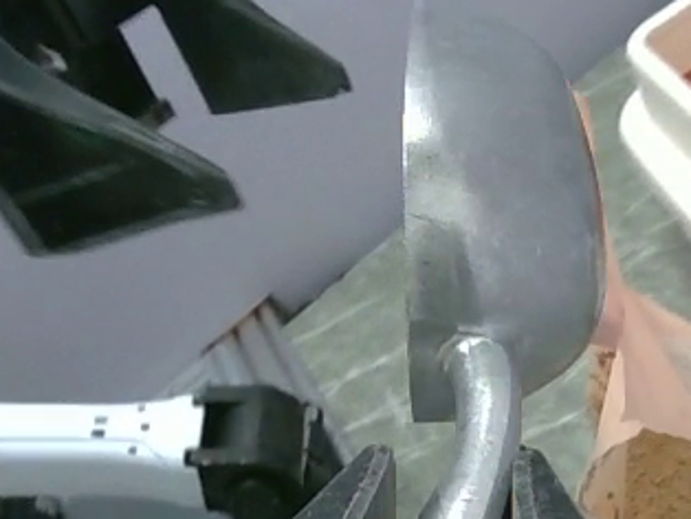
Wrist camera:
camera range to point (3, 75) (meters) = 0.31
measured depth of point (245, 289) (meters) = 0.91
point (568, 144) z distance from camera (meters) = 0.17
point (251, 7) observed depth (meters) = 0.38
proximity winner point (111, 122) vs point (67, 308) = point (111, 122)
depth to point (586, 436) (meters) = 0.60
